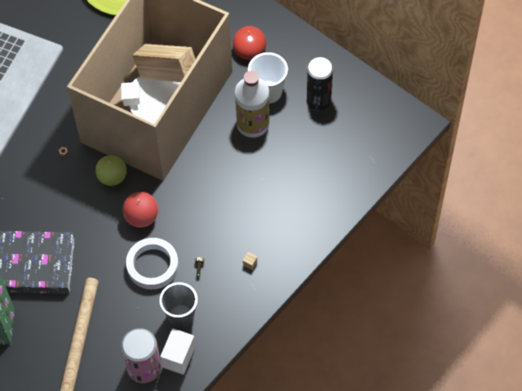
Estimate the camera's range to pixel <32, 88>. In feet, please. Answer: The depth is 10.3 feet.
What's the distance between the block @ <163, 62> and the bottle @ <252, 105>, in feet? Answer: It's about 0.7 feet.
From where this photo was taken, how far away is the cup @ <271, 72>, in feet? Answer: 10.2 feet from the camera.
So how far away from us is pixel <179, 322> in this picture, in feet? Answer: I'd say 9.3 feet.
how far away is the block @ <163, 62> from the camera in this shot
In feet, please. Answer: The camera is 10.0 feet from the block @ <163, 62>.
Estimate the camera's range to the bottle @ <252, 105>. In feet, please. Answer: Estimated at 9.7 feet.
